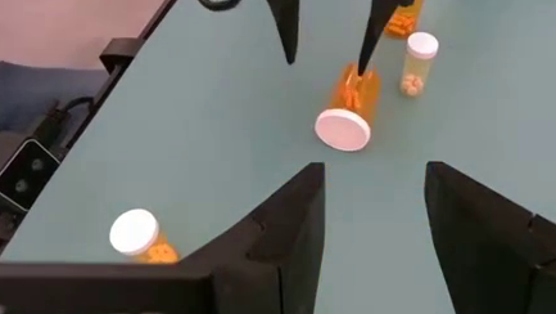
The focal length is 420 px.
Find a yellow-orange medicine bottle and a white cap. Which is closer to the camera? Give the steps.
Yellow-orange medicine bottle: at (140, 241), depth ≈ 24.3 cm
White cap: at (342, 128), depth ≈ 33.5 cm
Comparison: 24.3 < 33.5
Closer to the camera: yellow-orange medicine bottle
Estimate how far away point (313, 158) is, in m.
0.350
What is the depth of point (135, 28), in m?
1.646
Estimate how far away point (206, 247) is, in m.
0.063
